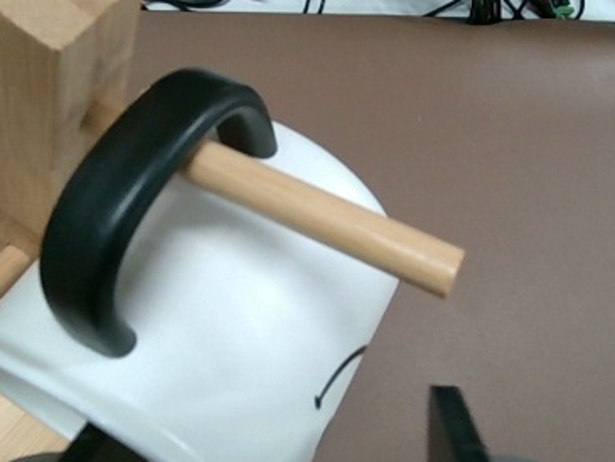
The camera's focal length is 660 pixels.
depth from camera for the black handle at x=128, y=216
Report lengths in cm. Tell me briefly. Roughly 11.6 centimeters.
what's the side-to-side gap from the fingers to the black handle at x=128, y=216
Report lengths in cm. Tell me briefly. About 2.5 centimeters to the left.
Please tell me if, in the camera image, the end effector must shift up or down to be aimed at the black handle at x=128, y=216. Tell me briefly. In the picture, up.
